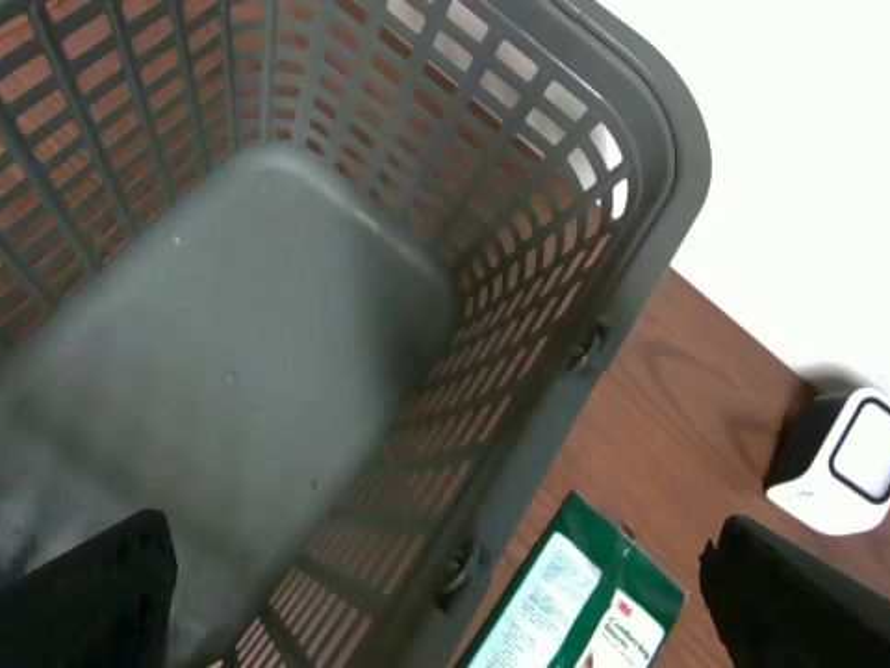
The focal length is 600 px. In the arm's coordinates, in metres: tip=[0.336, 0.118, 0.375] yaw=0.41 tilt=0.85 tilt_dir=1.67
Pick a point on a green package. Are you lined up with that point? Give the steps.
Green package: pixel (584, 613)
Where the gripper would land, going straight down: (271, 548)
Gap right in the picture ≈ 0.248 m
Gap up in the picture ≈ -0.047 m
Picture right, in the arm's axes = (cos(yaw), sin(yaw)) = (cos(0.41), sin(0.41)) = (0.917, 0.399)
Picture up, in the arm's axes = (-sin(yaw), cos(yaw)) = (-0.399, 0.917)
Move = gap right × picture right + gap up × picture up = 0.248 × (0.917, 0.399) + (-0.047) × (-0.399, 0.917) = (0.246, 0.056) m
Target = tip + move = (0.336, 0.118) + (0.246, 0.056) = (0.582, 0.174) m
Length of the move = √(0.246² + 0.056²) = 0.252 m
Lined up (within 0.02 m)? 0.252 ≥ 0.02, so no
